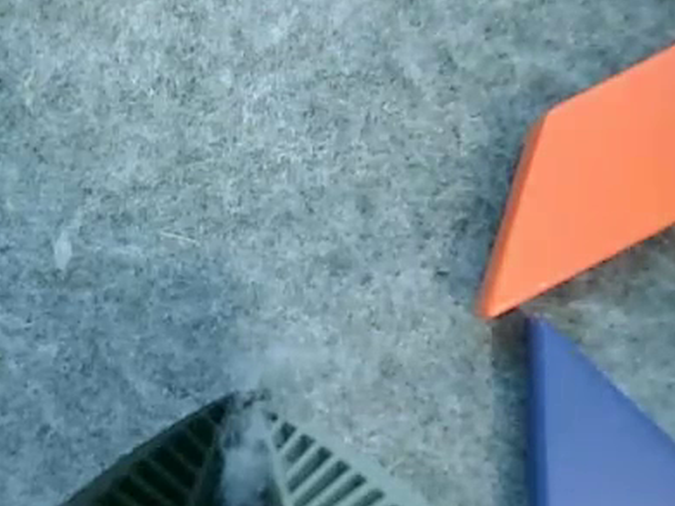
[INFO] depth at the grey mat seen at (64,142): 135 mm
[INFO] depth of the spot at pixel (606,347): 132 mm
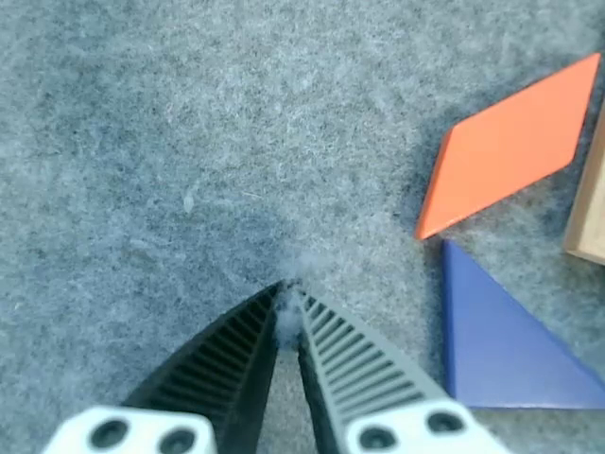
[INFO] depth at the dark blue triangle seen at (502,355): 117 mm
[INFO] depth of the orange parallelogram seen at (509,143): 121 mm
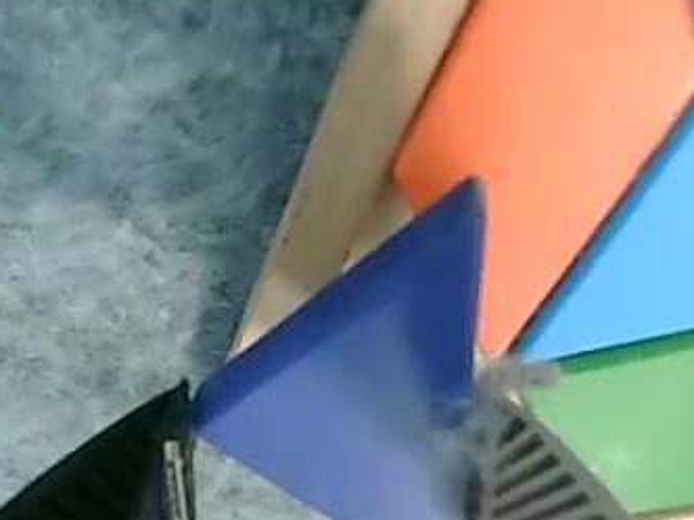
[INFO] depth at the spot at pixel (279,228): 133 mm
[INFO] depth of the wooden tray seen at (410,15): 107 mm
